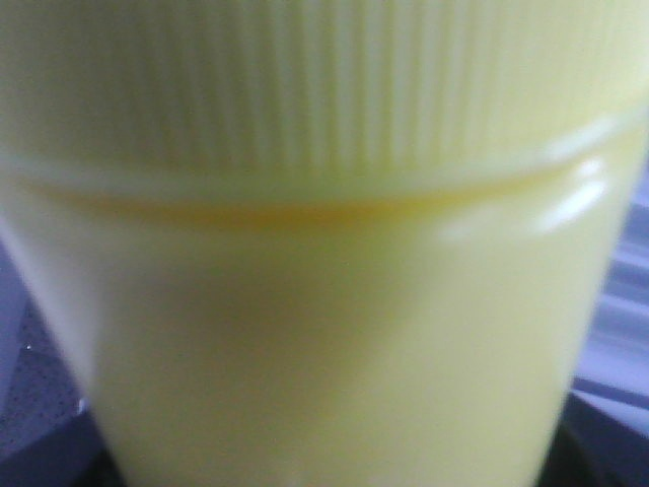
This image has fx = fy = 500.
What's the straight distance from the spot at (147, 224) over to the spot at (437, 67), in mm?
49 mm

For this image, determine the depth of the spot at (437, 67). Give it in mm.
63 mm

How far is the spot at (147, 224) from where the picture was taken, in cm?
7.9 cm

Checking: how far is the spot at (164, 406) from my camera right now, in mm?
60 mm

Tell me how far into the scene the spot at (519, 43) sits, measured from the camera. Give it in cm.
7.9 cm

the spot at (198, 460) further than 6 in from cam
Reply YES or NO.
NO

